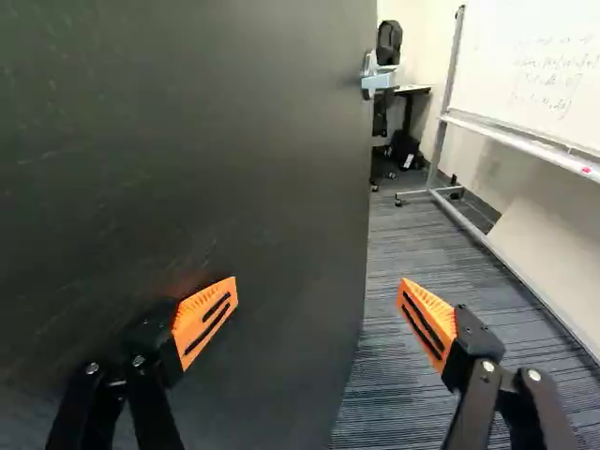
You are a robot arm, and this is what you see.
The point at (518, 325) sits 38.7 in from the camera.
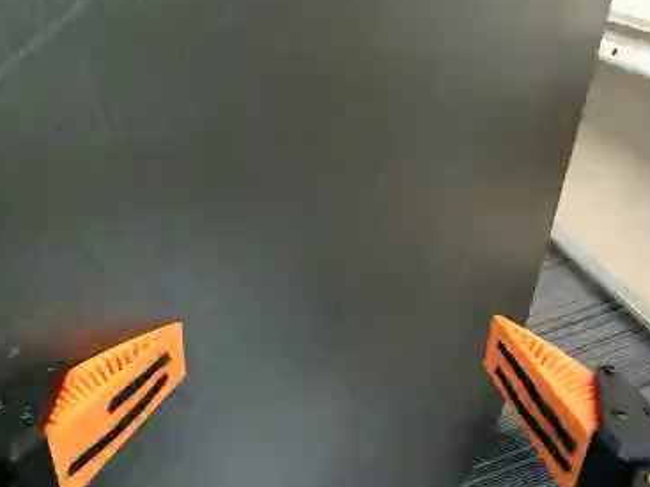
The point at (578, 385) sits 5.4 in from the camera.
